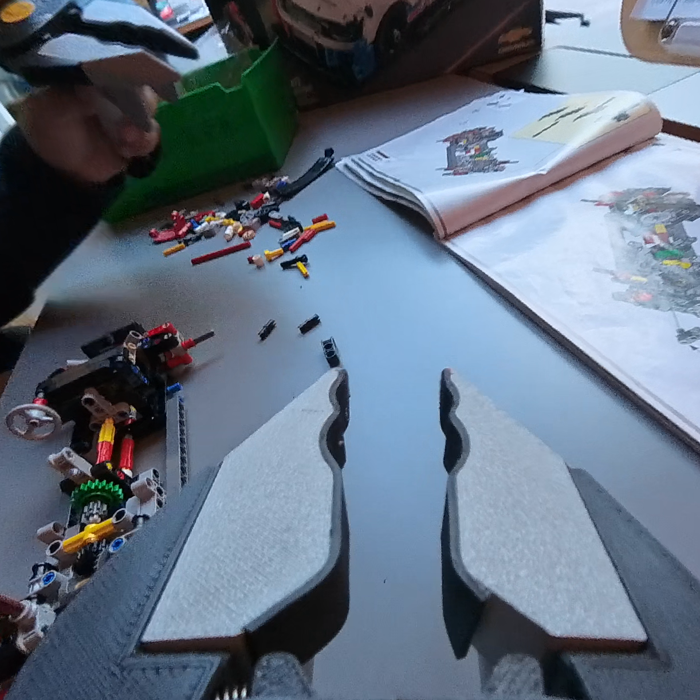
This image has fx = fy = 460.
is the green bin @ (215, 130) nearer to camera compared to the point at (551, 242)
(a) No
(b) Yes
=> a
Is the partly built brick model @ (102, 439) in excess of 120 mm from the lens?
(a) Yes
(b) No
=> a
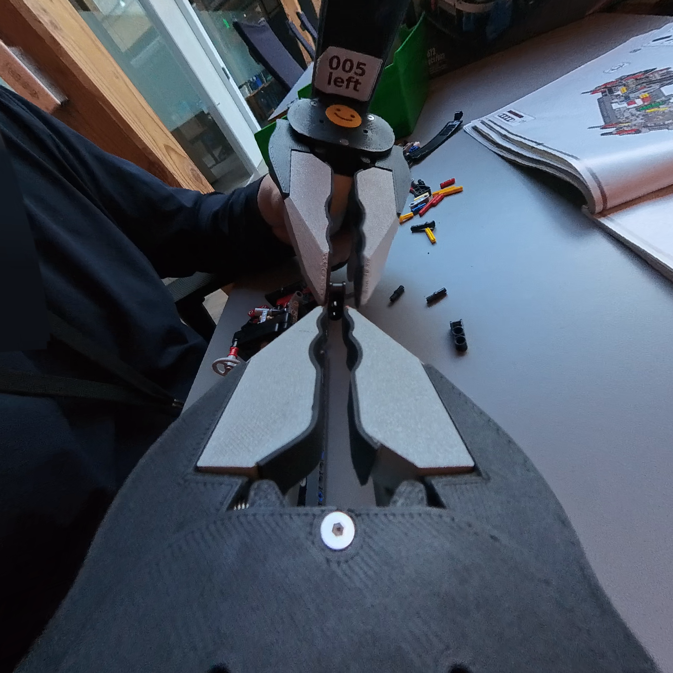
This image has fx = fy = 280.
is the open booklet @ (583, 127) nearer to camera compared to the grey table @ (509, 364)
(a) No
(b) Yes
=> a
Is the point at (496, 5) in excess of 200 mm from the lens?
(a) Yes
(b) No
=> a
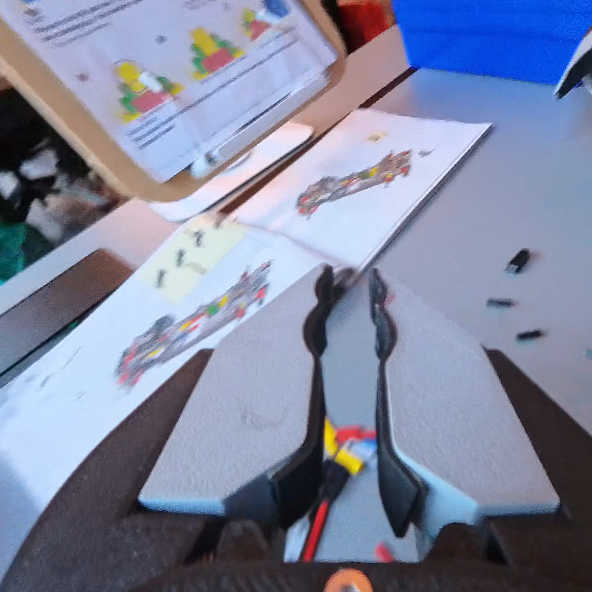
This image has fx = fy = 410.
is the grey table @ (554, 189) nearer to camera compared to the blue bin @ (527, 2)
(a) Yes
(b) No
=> a
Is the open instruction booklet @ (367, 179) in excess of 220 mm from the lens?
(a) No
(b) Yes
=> b
